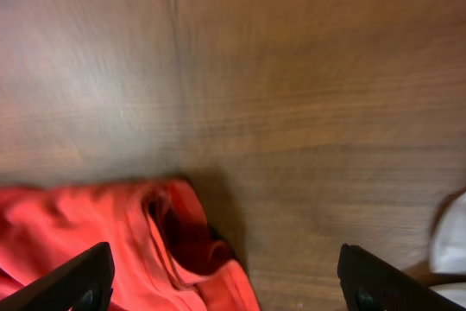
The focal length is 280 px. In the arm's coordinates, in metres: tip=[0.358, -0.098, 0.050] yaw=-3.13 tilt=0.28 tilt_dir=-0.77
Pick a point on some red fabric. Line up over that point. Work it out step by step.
Red fabric: at (28, 227)
Going straight down, the gripper lands at: (255, 193)
Offset right in the image ≈ -0.143 m
Offset up in the image ≈ -0.029 m
Image right, in the arm's axes = (cos(yaw), sin(yaw)) = (cos(-3.13), sin(-3.13)) = (-1.000, -0.012)
Image up, in the arm's axes = (-sin(yaw), cos(yaw)) = (0.012, -1.000)
Move = offset right · image right + offset up · image up = -0.143 · (-1.000, -0.012) + (-0.029) · (0.012, -1.000) = (0.143, 0.031) m
Goal = tip + move = (0.358, -0.098) + (0.143, 0.031) = (0.501, -0.067) m
Distance to move = √(0.143² + 0.031²) = 0.146 m
Lined up already (within 0.02 m)? 0.146 ≥ 0.02, so no
